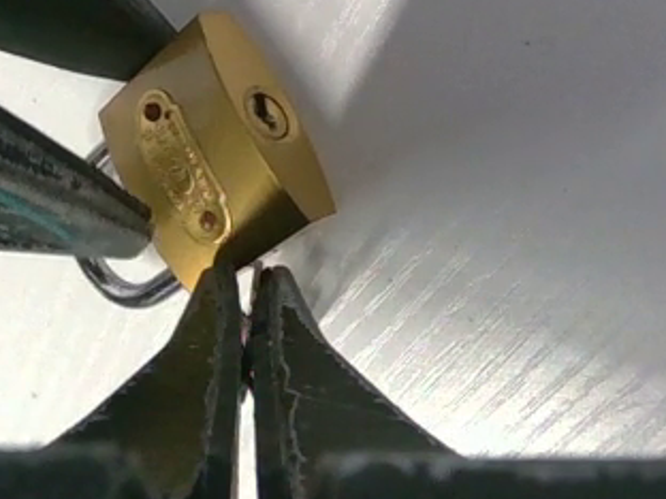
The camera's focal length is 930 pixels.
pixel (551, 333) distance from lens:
144 millimeters
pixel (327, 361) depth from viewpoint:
102 millimeters
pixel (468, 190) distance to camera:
141 millimeters
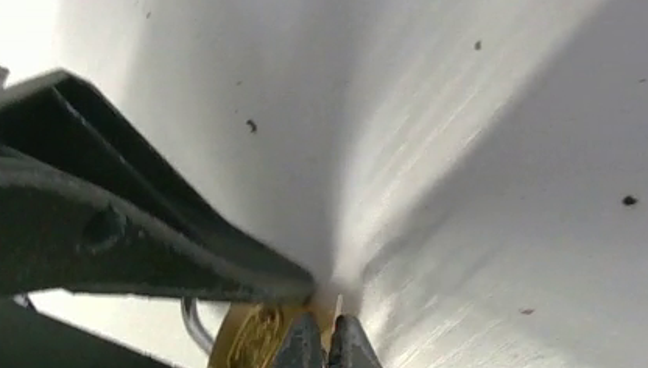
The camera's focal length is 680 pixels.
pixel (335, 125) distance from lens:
168 millimeters
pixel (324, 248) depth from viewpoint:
178 millimeters
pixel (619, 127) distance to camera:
128 millimeters
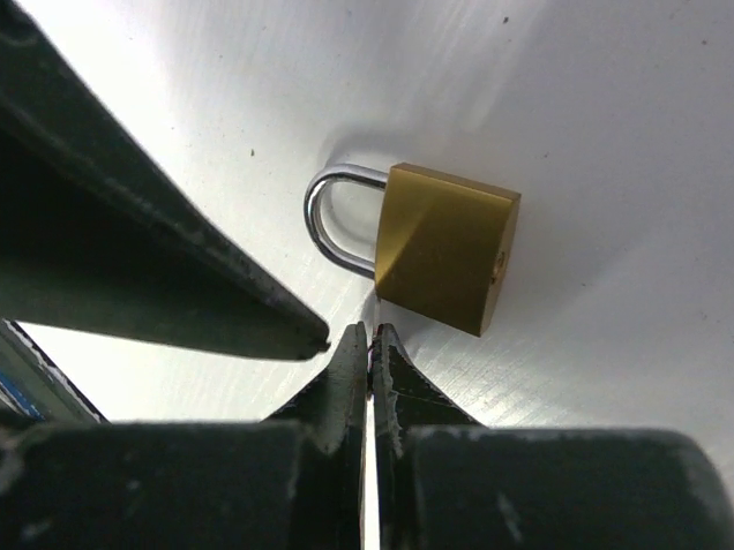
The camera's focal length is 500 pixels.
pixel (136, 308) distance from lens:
93 millimeters
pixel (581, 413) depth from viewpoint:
128 millimeters
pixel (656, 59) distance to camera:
93 millimeters
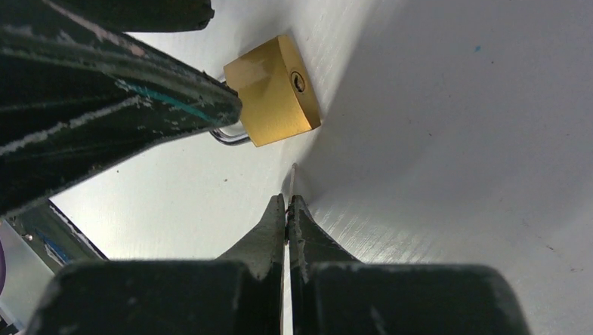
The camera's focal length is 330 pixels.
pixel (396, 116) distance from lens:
116 millimeters
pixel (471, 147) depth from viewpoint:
107 millimeters
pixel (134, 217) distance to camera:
241 millimeters
